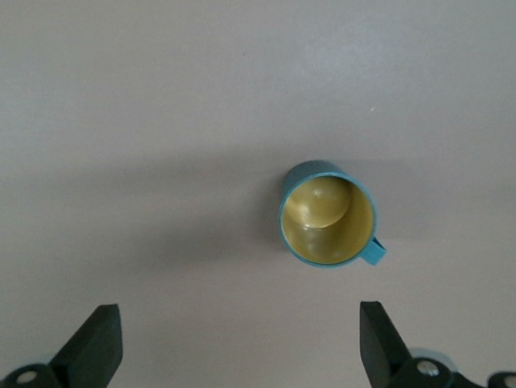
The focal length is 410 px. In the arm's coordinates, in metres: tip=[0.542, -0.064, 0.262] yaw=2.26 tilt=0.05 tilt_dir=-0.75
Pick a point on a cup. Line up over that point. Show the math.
Cup: pixel (329, 208)
Where the gripper would land: (267, 187)
Gap right in the image ~ 0.065 m
Gap up in the image ~ -0.021 m
Image right, in the arm's axes = (cos(yaw), sin(yaw)) = (cos(2.26), sin(2.26)) = (-0.636, 0.772)
Image up, in the arm's axes = (-sin(yaw), cos(yaw)) = (-0.772, -0.636)
Move = gap right * image right + gap up * image up = 0.065 * (-0.636, 0.772) + (-0.021) * (-0.772, -0.636) = (-0.025, 0.064) m
Target = tip + move = (0.542, -0.064) + (-0.025, 0.064) = (0.517, 0.000) m
Length of the move = sqrt((-0.025)**2 + 0.064**2) = 0.069 m
Already lined up (within 0.02 m)? 0.069 >= 0.02, so no
